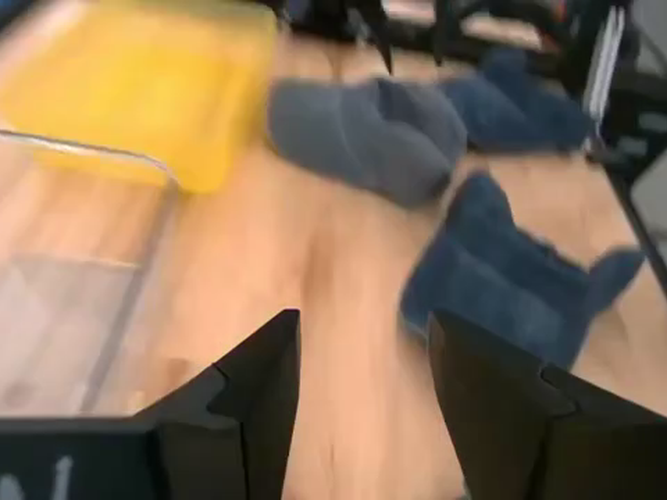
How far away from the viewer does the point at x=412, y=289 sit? 14.2 inches
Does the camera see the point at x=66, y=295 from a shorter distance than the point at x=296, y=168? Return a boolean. true
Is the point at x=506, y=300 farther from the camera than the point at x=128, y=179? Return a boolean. false
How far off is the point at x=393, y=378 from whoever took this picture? 12.6 inches
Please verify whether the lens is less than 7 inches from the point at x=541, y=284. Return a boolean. false
